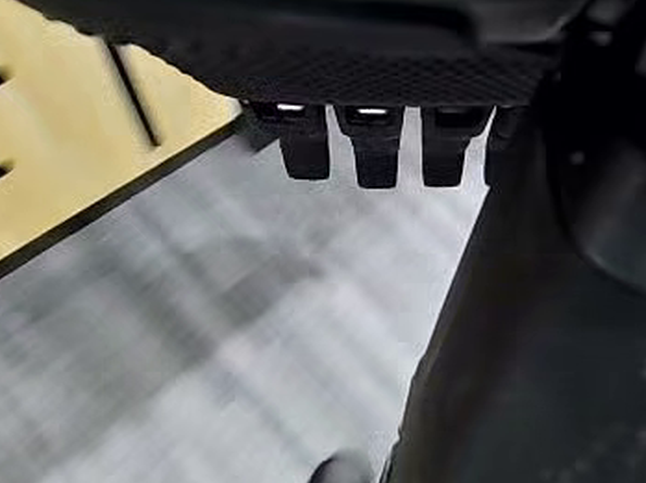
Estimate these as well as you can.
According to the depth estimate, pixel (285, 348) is 26.0 in from the camera.
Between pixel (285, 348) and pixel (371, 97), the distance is 23.5 in.
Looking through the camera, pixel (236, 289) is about 27.2 in away.
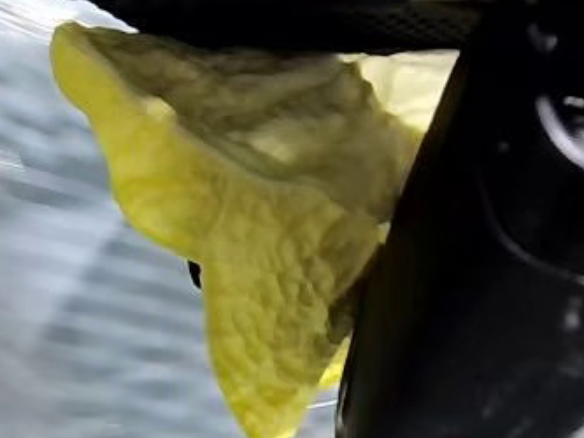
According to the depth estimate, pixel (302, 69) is 3.5 in from the camera.
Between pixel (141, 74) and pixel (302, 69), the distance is 1.0 in.
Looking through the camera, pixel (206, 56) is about 3.5 in away.
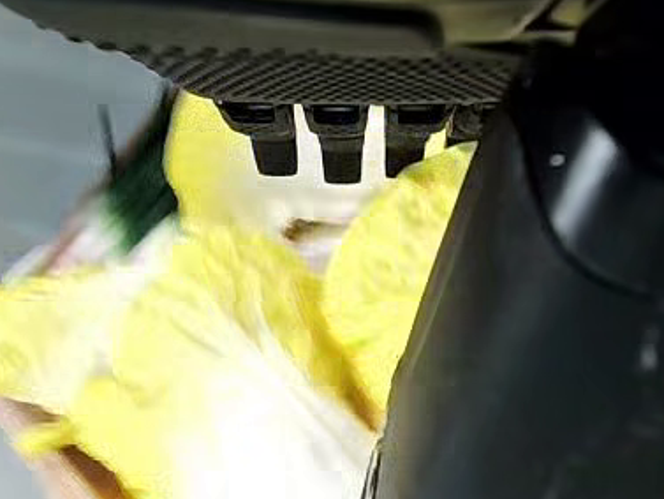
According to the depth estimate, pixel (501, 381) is 2.3 in from the camera.
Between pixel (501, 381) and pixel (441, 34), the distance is 1.6 in.
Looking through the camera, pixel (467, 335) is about 2.4 in away.
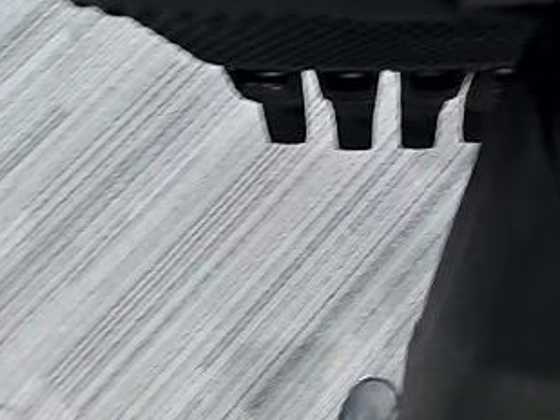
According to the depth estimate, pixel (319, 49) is 3.2 in from the camera.
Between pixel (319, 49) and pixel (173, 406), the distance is 23.9 in.
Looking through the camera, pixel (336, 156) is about 25.5 in away.
